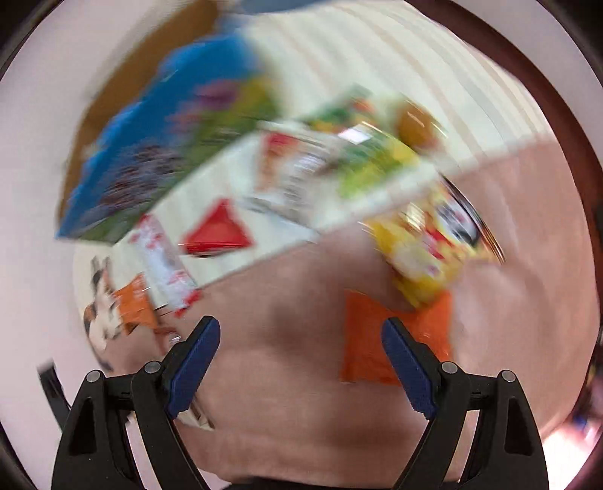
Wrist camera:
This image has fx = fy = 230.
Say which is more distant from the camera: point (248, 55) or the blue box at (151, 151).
blue box at (151, 151)
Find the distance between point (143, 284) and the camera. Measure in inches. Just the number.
10.9
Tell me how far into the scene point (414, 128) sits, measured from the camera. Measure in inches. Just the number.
6.2
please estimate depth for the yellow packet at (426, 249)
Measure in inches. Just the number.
5.9
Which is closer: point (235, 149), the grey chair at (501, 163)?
not in frame
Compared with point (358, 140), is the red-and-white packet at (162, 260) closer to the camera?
no
